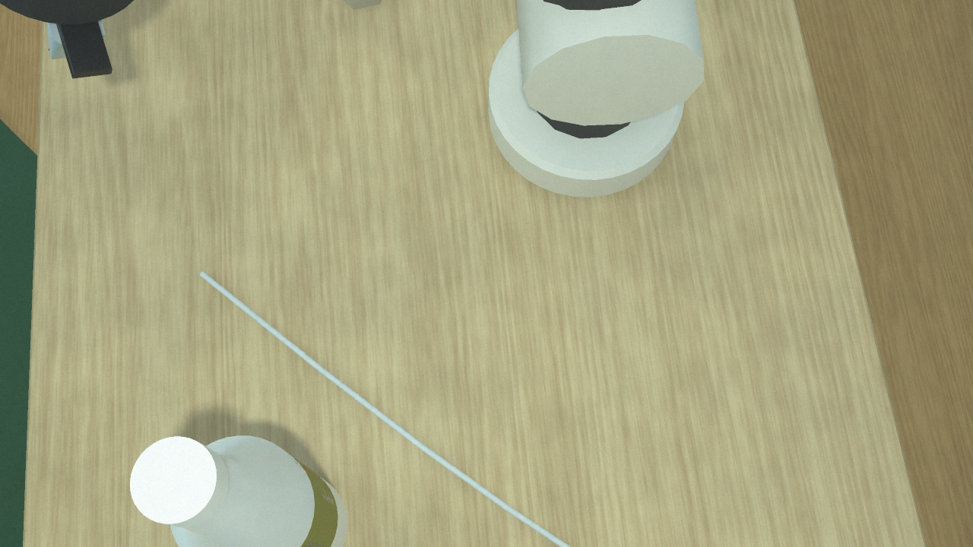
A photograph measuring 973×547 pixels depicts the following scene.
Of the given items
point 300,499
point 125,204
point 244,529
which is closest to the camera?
point 244,529

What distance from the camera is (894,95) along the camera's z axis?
1.41m

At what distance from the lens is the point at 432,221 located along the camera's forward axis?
0.62 m

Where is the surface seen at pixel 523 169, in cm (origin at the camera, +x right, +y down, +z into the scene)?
(2.3, -6.6, 61.4)

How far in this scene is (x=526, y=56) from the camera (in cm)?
49.8

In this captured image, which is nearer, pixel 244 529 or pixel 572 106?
pixel 244 529

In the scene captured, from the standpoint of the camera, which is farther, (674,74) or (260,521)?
(674,74)

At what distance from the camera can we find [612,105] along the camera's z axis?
527 millimetres

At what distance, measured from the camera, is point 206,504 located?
0.34 m

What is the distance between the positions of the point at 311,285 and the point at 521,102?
172mm

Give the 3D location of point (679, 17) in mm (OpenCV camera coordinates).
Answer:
(94, -125, 475)

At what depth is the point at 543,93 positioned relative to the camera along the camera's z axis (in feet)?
1.67

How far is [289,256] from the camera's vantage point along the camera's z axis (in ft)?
2.00

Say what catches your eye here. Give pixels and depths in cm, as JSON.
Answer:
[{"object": "bottle", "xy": [236, 494], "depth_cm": 36.9}]

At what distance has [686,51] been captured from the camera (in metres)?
0.48

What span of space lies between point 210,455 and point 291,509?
0.08 meters

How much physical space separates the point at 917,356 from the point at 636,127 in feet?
2.83

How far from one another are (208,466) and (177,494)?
0.54 inches
